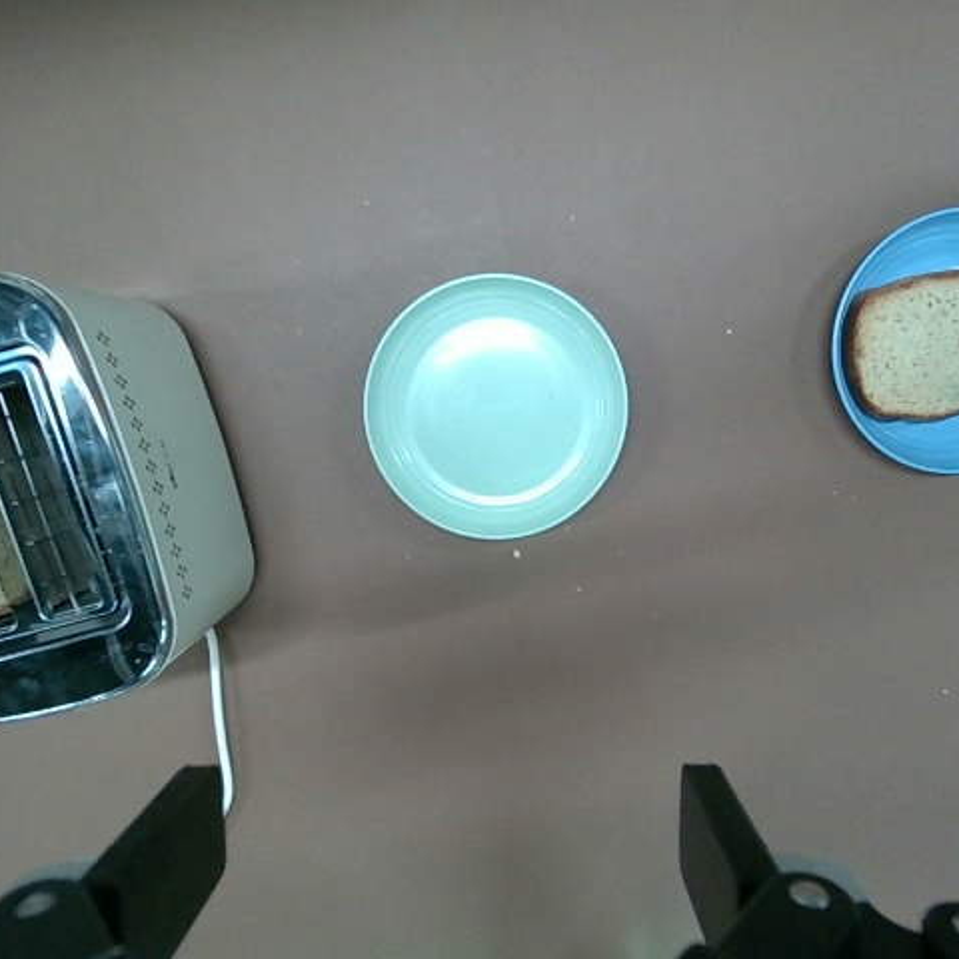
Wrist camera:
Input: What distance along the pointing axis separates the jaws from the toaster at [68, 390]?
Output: About 0.265 m
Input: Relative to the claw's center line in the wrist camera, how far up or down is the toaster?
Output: Up 0.093 m
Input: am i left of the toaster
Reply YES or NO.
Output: NO
